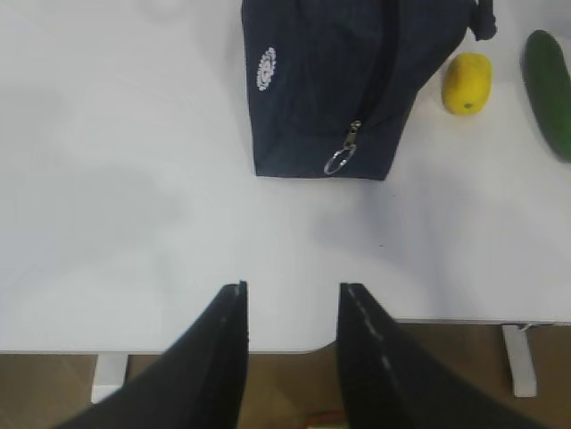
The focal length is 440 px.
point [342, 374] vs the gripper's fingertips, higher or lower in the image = lower
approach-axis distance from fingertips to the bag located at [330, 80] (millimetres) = 226
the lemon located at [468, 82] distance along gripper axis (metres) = 0.369
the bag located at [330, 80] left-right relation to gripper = right
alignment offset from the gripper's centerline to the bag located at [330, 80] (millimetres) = right: 28, then up: 42
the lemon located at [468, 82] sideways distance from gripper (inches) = right: 7.2
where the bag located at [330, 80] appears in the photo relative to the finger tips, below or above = above
